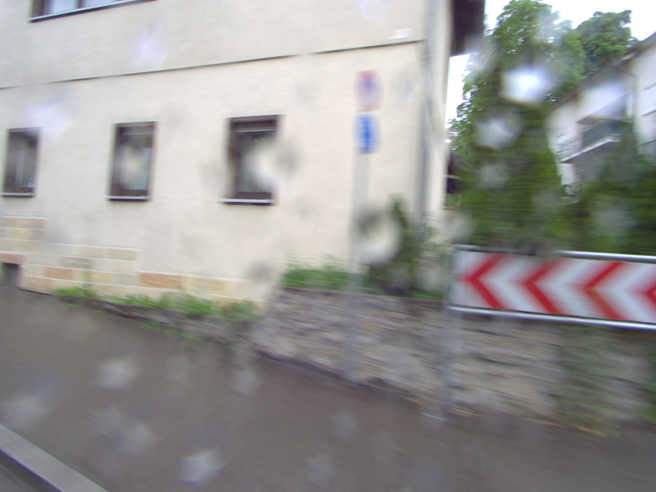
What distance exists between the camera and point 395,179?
17.1 feet

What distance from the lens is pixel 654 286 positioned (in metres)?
3.50

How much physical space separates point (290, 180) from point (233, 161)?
107 centimetres

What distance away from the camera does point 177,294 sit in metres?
6.20

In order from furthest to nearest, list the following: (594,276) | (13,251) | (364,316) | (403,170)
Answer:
(13,251) > (403,170) > (364,316) > (594,276)

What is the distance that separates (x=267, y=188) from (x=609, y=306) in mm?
4633

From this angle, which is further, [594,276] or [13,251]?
[13,251]

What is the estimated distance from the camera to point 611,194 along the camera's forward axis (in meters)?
6.94

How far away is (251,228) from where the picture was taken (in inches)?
232

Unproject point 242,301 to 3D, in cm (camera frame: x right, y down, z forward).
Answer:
(-123, 77, 580)

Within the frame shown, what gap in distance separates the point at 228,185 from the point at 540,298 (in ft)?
14.5

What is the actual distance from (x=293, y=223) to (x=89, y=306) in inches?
140

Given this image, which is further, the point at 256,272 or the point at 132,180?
the point at 132,180

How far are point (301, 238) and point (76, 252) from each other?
4.17 meters

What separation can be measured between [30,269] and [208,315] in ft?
13.1

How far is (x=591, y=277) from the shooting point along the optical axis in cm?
359

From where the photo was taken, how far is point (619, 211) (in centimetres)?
673

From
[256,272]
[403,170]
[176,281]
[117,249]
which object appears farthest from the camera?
[117,249]

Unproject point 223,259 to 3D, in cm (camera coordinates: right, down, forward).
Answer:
(-154, 19, 599)

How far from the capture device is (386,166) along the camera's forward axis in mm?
5294

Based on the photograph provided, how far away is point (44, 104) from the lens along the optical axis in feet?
24.6

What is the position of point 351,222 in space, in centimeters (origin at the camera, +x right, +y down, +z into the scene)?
(31, -30, 539)

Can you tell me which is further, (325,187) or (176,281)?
(176,281)
